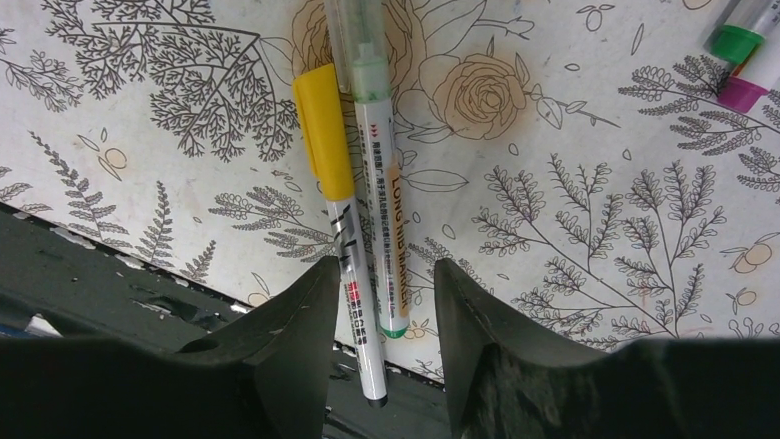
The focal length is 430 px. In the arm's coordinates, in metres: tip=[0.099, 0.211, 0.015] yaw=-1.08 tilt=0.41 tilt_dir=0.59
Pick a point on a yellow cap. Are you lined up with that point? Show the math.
Yellow cap: at (315, 84)
Where the gripper would land: (387, 262)
Gap right in the image ≈ -0.020 m
Gap up in the image ≈ 0.062 m
Image right, in the arm's axes = (cos(yaw), sin(yaw)) = (cos(-1.08), sin(-1.08)) = (0.471, -0.882)
Image up, in the arm's axes = (-sin(yaw), cos(yaw)) = (0.882, 0.471)
Move = gap right × image right + gap up × image up = -0.020 × (0.471, -0.882) + 0.062 × (0.882, 0.471) = (0.045, 0.047) m
Goal = tip + move = (0.099, 0.211) + (0.045, 0.047) = (0.144, 0.258) m
Distance to move = √(0.045² + 0.047²) = 0.065 m
Lined up (within 0.02 m)? 0.065 ≥ 0.02, so no
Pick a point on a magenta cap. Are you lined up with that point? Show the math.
Magenta cap: at (742, 94)
Where the gripper would land: (387, 262)
Gap right in the image ≈ 0.102 m
Gap up in the image ≈ 0.058 m
Image right, in the arm's axes = (cos(yaw), sin(yaw)) = (cos(-1.08), sin(-1.08)) = (0.471, -0.882)
Image up, in the arm's axes = (-sin(yaw), cos(yaw)) = (0.882, 0.471)
Move = gap right × image right + gap up × image up = 0.102 × (0.471, -0.882) + 0.058 × (0.882, 0.471) = (0.099, -0.063) m
Goal = tip + move = (0.099, 0.211) + (0.099, -0.063) = (0.198, 0.148) m
Distance to move = √(0.099² + (-0.063)²) = 0.117 m
Lined up (within 0.02 m)? 0.117 ≥ 0.02, so no
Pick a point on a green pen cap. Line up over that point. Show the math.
Green pen cap: at (736, 42)
Where the gripper would land: (387, 262)
Gap right in the image ≈ 0.096 m
Gap up in the image ≈ 0.072 m
Image right, in the arm's axes = (cos(yaw), sin(yaw)) = (cos(-1.08), sin(-1.08)) = (0.471, -0.882)
Image up, in the arm's axes = (-sin(yaw), cos(yaw)) = (0.882, 0.471)
Move = gap right × image right + gap up × image up = 0.096 × (0.471, -0.882) + 0.072 × (0.882, 0.471) = (0.109, -0.051) m
Goal = tip + move = (0.099, 0.211) + (0.109, -0.051) = (0.208, 0.160) m
Distance to move = √(0.109² + (-0.051)²) = 0.120 m
Already lined up (within 0.02 m)? 0.120 ≥ 0.02, so no
